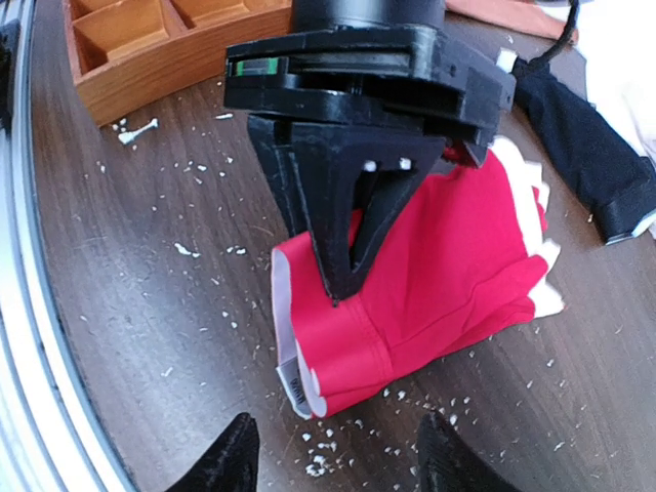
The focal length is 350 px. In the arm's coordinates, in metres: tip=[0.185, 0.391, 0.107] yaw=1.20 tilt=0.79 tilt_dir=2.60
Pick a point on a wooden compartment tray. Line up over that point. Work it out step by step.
Wooden compartment tray: at (137, 51)
Going straight down, the gripper lands at: (318, 412)
Offset right in the picture ≈ -0.128 m
Offset up in the picture ≈ 0.210 m
Picture right, in the arm's axes = (cos(yaw), sin(yaw)) = (cos(1.20), sin(1.20)) = (0.362, 0.932)
Picture up, in the arm's axes = (-sin(yaw), cos(yaw)) = (-0.932, 0.362)
Move = offset right × picture right + offset up × picture up = -0.128 × (0.362, 0.932) + 0.210 × (-0.932, 0.362) = (-0.242, -0.043) m
Goal = tip + move = (0.185, 0.391) + (-0.242, -0.043) = (-0.057, 0.348) m
Length of the move = √((-0.242)² + (-0.043)²) = 0.246 m
Already lined up (within 0.02 m)? 0.246 ≥ 0.02, so no
